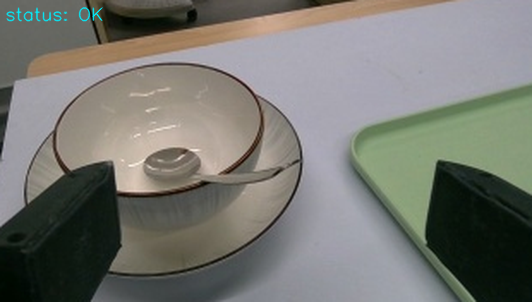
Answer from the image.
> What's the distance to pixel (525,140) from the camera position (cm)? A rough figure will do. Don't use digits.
Thirty-one centimetres
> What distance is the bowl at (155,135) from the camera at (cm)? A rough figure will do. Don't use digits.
Twenty-four centimetres
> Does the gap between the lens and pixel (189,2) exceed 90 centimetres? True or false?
True
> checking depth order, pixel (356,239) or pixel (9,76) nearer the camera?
Pixel (356,239)
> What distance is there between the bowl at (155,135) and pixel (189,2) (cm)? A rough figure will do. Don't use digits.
One hundred sixty-eight centimetres
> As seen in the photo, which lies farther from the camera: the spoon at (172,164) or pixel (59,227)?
The spoon at (172,164)
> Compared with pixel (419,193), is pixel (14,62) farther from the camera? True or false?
True
